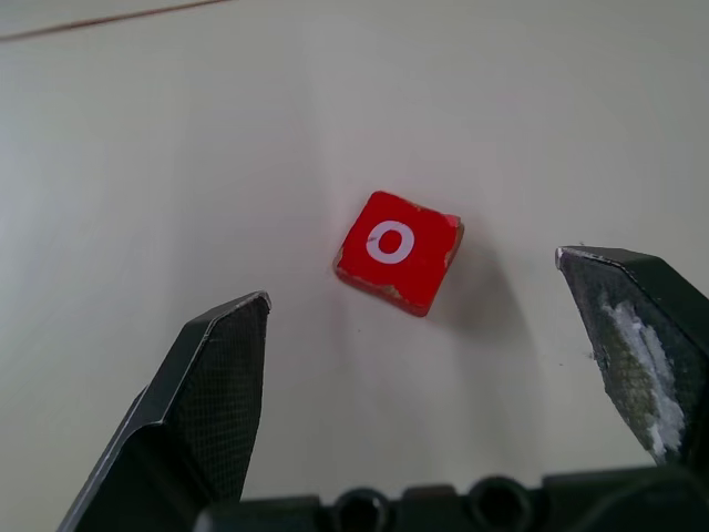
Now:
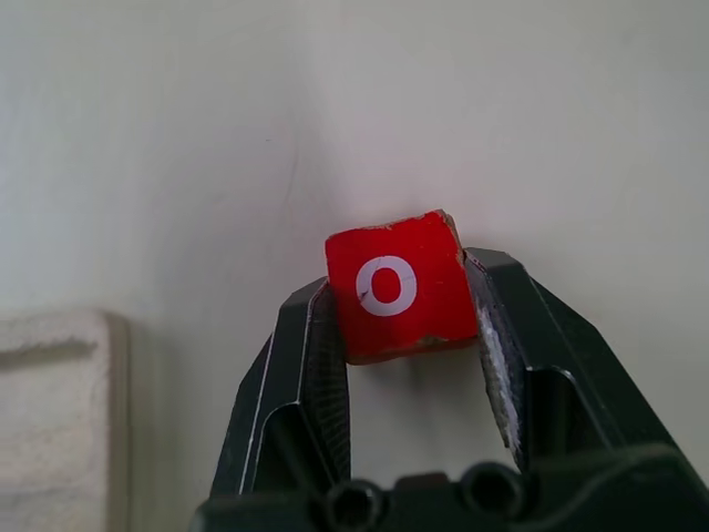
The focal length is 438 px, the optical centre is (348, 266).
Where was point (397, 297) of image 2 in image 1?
moved
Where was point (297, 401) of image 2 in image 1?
on the gripper
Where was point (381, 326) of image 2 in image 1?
moved
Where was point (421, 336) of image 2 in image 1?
moved
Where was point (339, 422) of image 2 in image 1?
on the gripper
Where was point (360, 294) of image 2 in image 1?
moved
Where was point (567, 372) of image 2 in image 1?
on the gripper
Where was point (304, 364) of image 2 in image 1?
on the gripper
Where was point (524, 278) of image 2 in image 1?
on the gripper
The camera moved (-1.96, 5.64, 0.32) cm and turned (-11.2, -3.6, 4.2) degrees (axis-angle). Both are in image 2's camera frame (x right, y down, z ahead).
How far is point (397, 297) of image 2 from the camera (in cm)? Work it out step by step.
Same point in image 1: it moved, so can't triangulate
Depth ~ 9.9 cm
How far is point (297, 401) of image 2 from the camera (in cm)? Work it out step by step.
Same point in image 1: it moves with the camera, so can't triangulate
Depth ~ 6.5 cm
